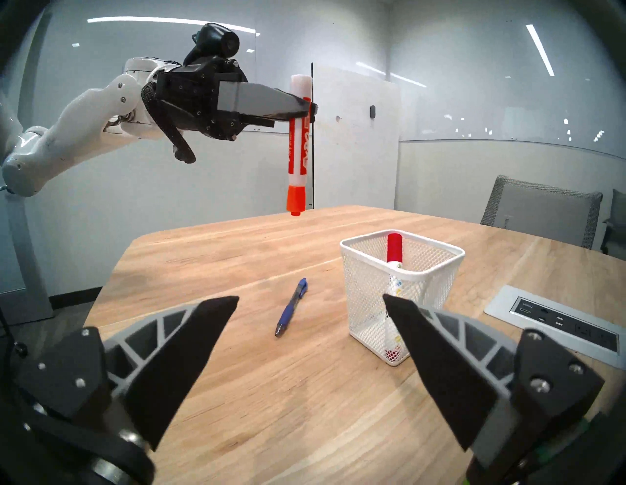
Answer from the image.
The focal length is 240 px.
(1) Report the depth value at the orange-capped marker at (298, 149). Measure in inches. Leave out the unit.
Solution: 7.9
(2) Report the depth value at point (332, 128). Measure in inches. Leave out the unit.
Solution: 83.6
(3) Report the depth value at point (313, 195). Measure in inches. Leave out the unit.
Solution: 86.9
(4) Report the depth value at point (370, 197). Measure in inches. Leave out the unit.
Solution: 103.5
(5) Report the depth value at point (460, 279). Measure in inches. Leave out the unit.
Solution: 15.4
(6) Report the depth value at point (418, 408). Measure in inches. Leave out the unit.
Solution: 6.9
